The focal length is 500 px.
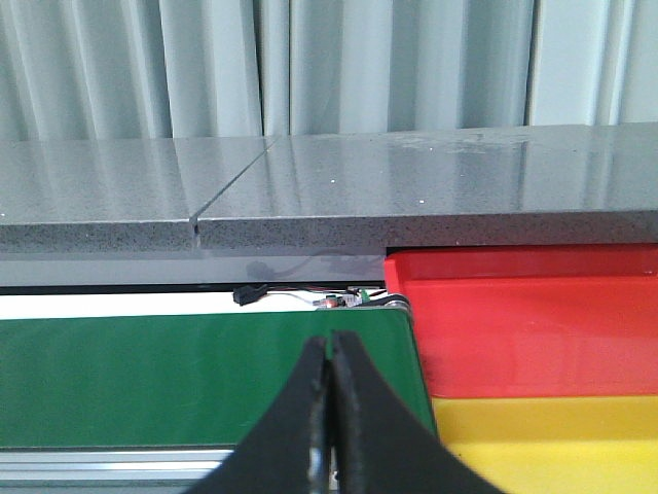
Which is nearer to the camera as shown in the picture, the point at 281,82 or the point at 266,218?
the point at 266,218

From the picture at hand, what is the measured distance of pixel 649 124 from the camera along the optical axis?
3.513 feet

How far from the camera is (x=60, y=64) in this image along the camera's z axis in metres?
1.199

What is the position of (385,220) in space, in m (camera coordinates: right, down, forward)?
(0.067, -0.016, 0.568)

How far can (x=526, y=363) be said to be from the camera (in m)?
0.444

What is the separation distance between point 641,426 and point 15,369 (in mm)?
445

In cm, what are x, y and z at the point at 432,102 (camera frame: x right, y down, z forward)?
(24.3, -30.2, 115.6)

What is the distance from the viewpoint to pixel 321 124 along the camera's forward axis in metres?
1.186

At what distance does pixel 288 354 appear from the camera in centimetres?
36.3

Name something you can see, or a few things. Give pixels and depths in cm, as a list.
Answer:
- red tray [524,320]: 50.8 cm
- green belt [154,381]: 34.2 cm
- yellow tray [555,431]: 36.2 cm

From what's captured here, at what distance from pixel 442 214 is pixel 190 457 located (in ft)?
1.228

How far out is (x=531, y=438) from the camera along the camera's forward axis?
0.364 m

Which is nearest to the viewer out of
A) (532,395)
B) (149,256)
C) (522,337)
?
(532,395)

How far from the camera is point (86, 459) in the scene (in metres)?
0.286

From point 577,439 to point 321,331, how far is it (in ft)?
0.643

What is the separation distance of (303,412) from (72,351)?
35.9 cm

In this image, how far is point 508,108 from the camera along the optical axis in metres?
1.145

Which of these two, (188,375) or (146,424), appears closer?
(146,424)
